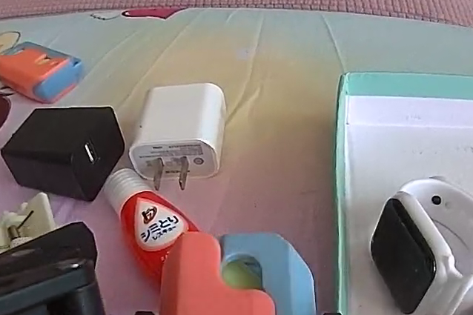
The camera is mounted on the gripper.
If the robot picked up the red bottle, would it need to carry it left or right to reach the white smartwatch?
right
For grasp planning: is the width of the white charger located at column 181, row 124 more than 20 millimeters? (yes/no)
yes
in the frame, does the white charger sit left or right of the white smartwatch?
left
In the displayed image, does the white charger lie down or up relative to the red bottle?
up
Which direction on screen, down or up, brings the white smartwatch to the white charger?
up
